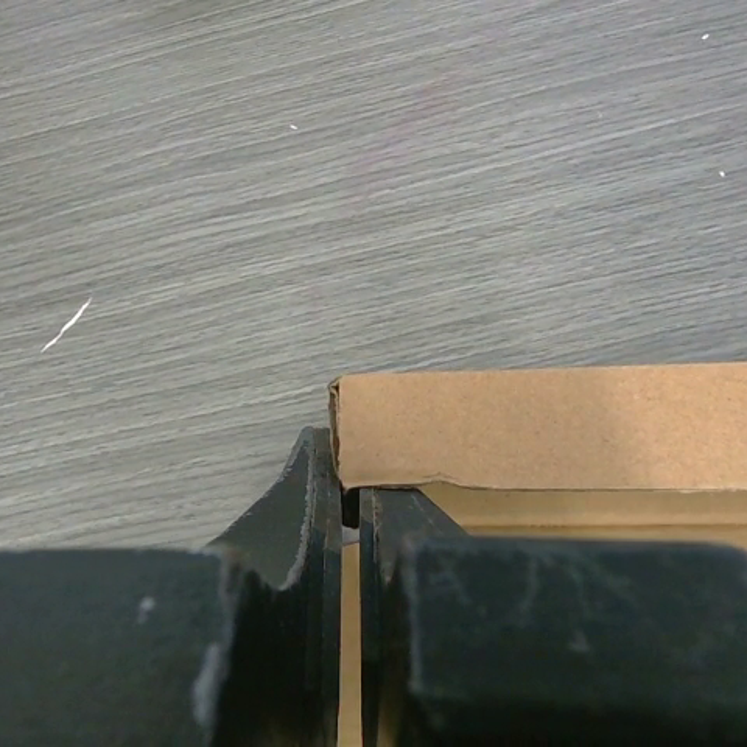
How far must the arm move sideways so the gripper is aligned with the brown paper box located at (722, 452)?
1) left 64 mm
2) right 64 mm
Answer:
2)
